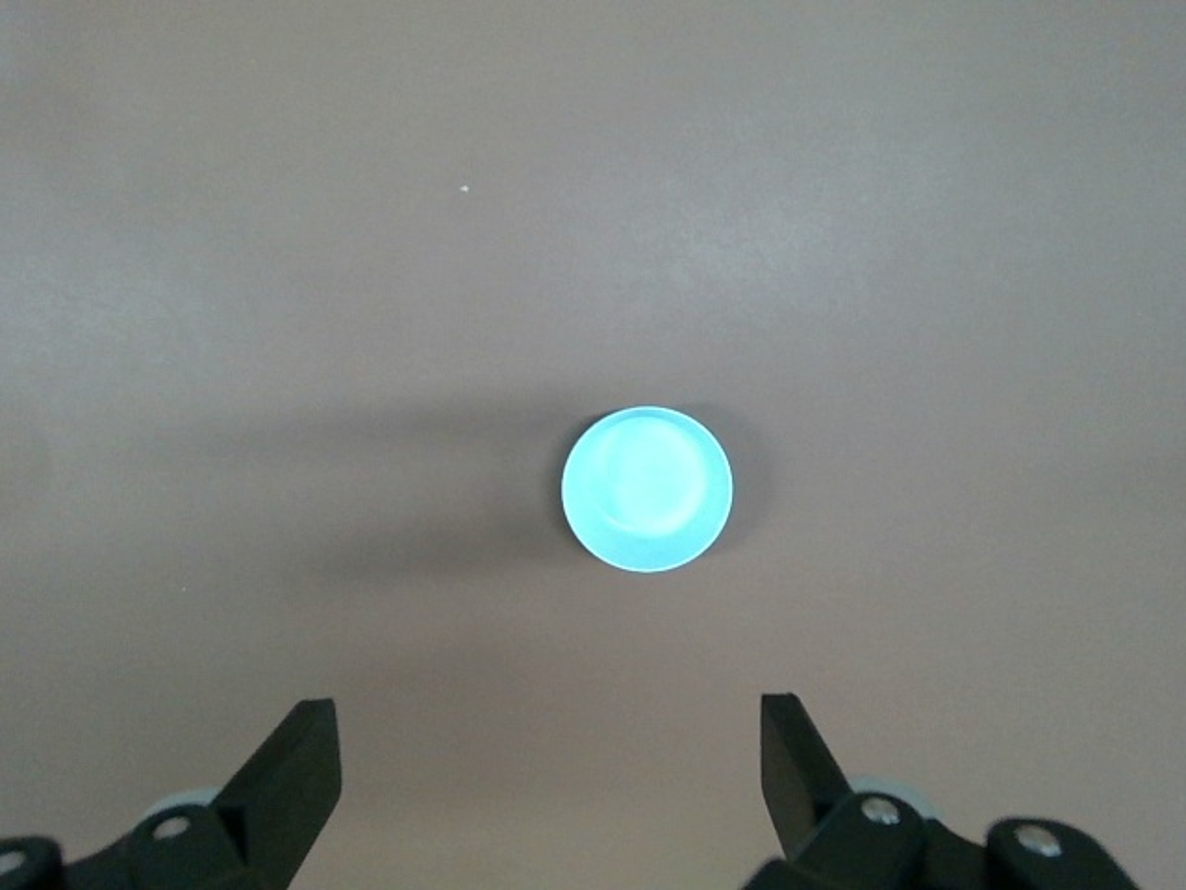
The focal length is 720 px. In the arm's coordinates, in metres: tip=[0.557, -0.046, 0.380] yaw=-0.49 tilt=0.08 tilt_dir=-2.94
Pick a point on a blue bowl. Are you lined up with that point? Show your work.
Blue bowl: pixel (647, 490)
Where the gripper would land: (608, 443)
Offset right in the image ≈ 0.030 m
Offset up in the image ≈ -0.036 m
Image right, in the arm's axes = (cos(yaw), sin(yaw)) = (cos(-0.49), sin(-0.49)) = (0.882, -0.471)
Image up, in the arm's axes = (-sin(yaw), cos(yaw)) = (0.471, 0.882)
Move = offset right × image right + offset up × image up = 0.030 × (0.882, -0.471) + (-0.036) × (0.471, 0.882) = (0.010, -0.046) m
New position = tip + move = (0.557, -0.046) + (0.010, -0.046) = (0.567, -0.092) m
Distance to move = √(0.010² + (-0.046)²) = 0.047 m
Lined up (within 0.02 m)? 0.047 ≥ 0.02, so no
